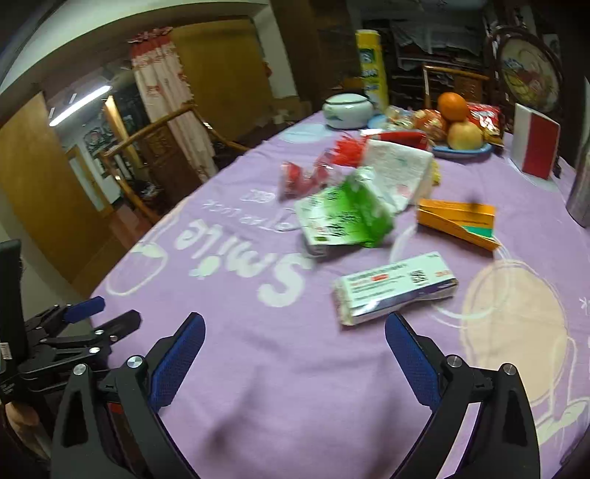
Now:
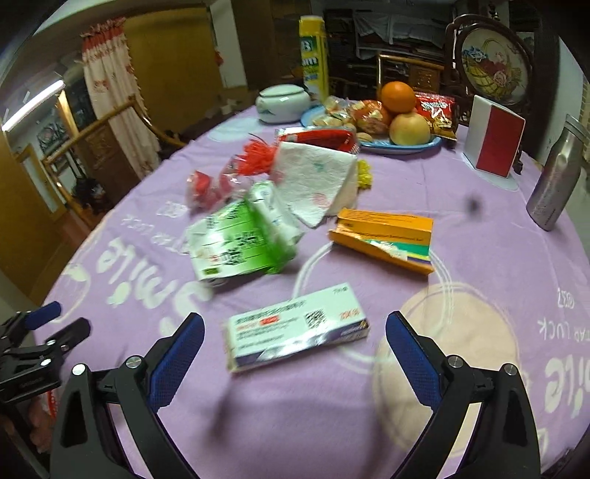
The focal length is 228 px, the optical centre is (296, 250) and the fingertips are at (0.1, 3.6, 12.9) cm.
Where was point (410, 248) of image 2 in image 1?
[478, 231]
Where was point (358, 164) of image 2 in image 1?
[431, 163]
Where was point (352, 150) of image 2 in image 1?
[427, 149]
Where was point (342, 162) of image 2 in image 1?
[421, 158]
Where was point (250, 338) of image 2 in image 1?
[364, 291]
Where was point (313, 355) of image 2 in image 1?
[412, 311]
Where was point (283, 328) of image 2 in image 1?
[393, 283]
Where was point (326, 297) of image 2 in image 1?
[422, 261]
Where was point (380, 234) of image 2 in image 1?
[454, 219]
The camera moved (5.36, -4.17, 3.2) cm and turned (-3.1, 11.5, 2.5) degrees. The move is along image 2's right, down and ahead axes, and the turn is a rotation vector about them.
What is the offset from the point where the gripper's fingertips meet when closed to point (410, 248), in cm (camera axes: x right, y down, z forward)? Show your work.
Match in image 1: (478, 231)
Lens distortion: too large to triangulate
Depth by eye ~ 20.7 cm
Right of the camera ~ 11.5 cm
Down from the camera ~ -0.3 cm
From the fingertips = (right, down, depth) - fingertips = (11.5, -0.3, 20.7) - (0.1, 3.6, 12.9) = (11.4, -3.9, 7.8) cm
Would closing now pinch that exact spot? no
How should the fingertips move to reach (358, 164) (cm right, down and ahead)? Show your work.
Match in image 1: (431, 163)
Lens distortion: too large to triangulate
Depth by eye ~ 27.0 cm
Right of the camera ~ 8.0 cm
Down from the camera ~ -11.1 cm
From the fingertips = (right, down, depth) - fingertips = (8.0, -11.1, 27.0) - (0.1, 3.6, 12.9) = (7.9, -14.7, 14.1) cm
Would closing now pinch that exact spot? no
